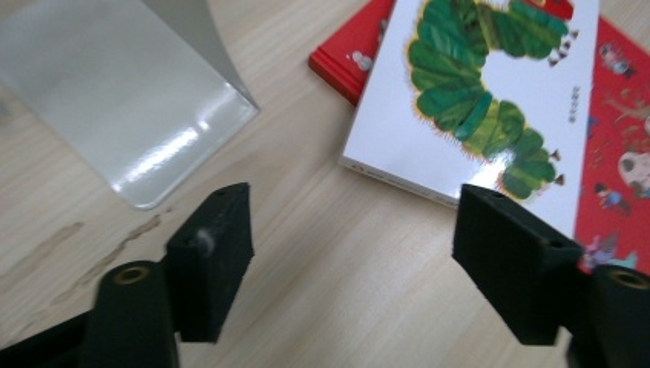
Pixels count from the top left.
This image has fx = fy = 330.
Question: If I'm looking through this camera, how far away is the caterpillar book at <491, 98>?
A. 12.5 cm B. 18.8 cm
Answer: B

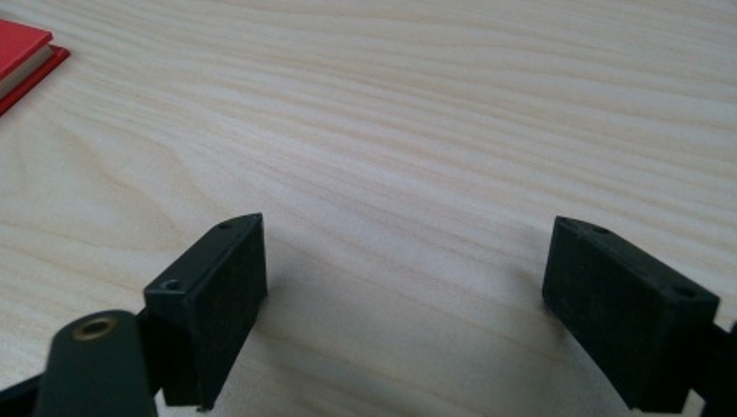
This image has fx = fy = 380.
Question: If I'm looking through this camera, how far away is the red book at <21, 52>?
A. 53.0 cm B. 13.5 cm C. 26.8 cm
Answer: B

